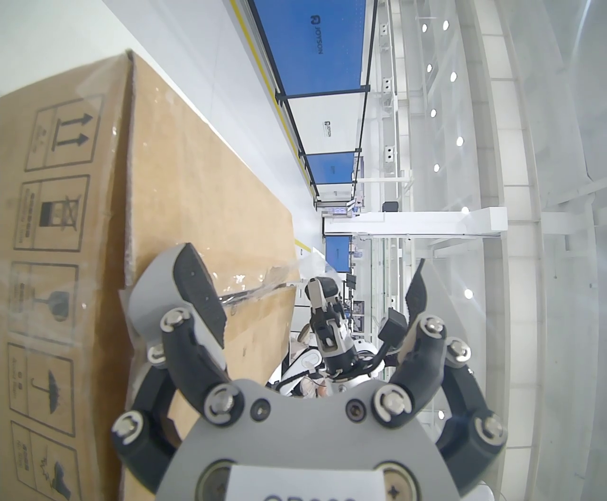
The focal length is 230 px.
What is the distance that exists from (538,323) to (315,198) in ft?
16.89

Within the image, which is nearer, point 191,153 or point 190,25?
point 191,153

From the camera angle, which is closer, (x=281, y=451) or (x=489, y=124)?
(x=281, y=451)

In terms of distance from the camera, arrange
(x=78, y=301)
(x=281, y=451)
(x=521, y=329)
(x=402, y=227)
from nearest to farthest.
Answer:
(x=281, y=451), (x=78, y=301), (x=521, y=329), (x=402, y=227)

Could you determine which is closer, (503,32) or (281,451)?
(281,451)

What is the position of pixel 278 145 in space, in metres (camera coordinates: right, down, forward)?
(-0.404, -1.335, 2.876)

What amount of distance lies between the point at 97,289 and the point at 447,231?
5923mm

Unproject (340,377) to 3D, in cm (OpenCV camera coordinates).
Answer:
(4.8, 19.9, 35.1)

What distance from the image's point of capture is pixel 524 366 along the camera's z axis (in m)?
3.83

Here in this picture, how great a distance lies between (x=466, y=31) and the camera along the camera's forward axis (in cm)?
448.3

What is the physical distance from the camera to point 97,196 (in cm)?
8.5

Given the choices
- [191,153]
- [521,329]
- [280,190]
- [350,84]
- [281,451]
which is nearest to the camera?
[281,451]

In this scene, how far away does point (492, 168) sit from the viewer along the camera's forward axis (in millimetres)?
4494

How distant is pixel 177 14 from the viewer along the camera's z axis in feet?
3.65

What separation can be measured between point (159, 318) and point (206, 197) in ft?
0.29

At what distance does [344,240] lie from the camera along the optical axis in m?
6.81

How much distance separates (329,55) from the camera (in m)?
2.19

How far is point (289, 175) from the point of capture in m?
3.46

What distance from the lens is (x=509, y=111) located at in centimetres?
399.3

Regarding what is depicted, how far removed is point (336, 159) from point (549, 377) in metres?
5.40

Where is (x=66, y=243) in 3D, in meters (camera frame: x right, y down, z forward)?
(-0.095, -0.003, 0.083)

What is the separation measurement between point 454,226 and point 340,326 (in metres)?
5.59

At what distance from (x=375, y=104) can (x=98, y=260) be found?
696.8 centimetres
